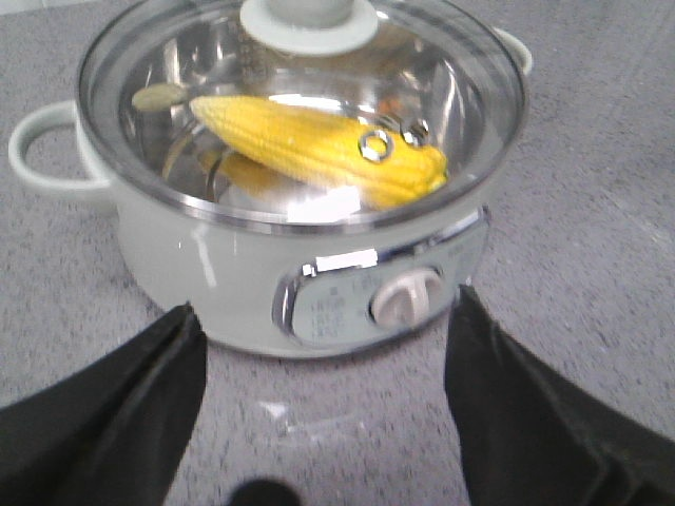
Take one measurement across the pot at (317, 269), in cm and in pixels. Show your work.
Physical size: about 22.1 cm
Edges: (21, 178), (498, 178)
Size in the image = 498 - 21 = 477 px
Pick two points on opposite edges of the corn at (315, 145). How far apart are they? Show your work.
Physical size: about 4.5 cm
Edges: (303, 181), (327, 114)
Size in the image = sqrt((327 - 303)^2 + (181 - 114)^2) = 71 px
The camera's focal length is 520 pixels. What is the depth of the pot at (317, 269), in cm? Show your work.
Depth = focal length * physical size / size in the image = 520 * 22.1 / 477 = 24.1 cm
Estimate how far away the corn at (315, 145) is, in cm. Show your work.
Depth = focal length * physical size / size in the image = 520 * 4.5 / 71 = 33.0 cm
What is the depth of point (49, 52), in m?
0.517
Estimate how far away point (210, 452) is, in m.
0.281
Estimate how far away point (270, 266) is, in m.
0.226
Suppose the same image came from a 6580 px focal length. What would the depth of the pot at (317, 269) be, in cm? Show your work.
Depth = focal length * physical size / size in the image = 6580 * 22.1 / 477 = 304.9 cm
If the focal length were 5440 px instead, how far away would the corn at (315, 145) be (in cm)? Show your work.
Depth = focal length * physical size / size in the image = 5440 * 4.5 / 71 = 344.8 cm
